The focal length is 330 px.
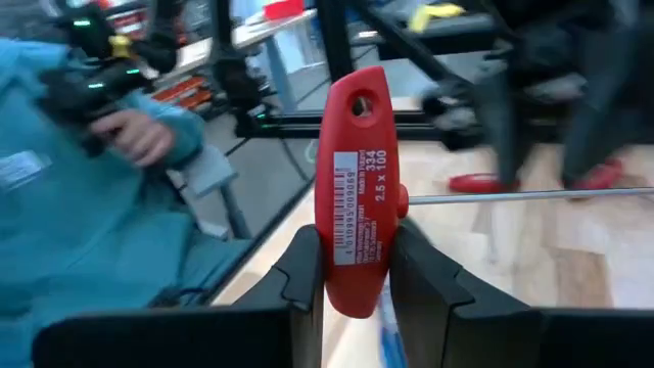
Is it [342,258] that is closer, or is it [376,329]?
[342,258]

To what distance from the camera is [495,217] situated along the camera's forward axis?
327mm

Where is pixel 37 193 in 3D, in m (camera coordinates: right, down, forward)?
(-0.422, 0.011, 0.466)

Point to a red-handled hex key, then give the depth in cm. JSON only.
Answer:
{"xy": [355, 184], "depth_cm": 9.0}

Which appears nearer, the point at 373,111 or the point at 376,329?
the point at 373,111

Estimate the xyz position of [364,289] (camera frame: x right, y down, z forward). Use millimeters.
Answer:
(10, 31, 97)

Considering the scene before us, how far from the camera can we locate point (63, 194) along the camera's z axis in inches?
19.32

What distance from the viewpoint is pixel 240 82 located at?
0.57 m

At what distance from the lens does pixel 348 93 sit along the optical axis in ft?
0.28

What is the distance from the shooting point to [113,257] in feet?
1.75

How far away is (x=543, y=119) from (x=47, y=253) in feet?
2.10

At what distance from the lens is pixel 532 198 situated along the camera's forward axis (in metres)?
0.33

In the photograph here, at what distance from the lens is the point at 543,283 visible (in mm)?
255

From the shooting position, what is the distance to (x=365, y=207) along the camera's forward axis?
91mm

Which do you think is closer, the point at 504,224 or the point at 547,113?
the point at 547,113

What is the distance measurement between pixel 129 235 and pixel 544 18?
0.62 m

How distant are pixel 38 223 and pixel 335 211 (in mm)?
580

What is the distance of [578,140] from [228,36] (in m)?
0.56
